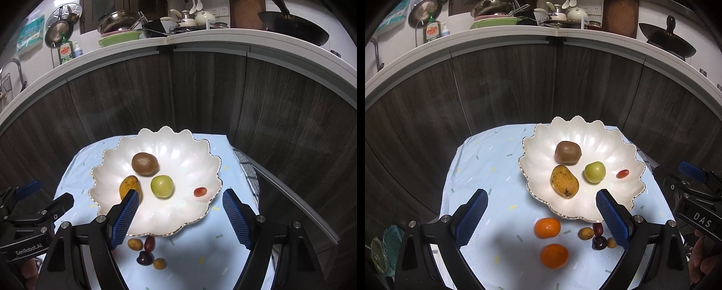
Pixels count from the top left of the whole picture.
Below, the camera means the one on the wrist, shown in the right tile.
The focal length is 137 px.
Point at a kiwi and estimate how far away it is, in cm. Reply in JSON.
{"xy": [568, 153], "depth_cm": 29.9}
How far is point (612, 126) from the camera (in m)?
0.50
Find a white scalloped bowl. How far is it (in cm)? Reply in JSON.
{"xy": [615, 143], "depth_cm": 33.2}
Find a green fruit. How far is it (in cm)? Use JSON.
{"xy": [595, 172], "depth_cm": 26.6}
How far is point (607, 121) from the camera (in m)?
0.50
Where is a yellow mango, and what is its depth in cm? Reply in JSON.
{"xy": [564, 181], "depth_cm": 25.8}
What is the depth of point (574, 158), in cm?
30.6
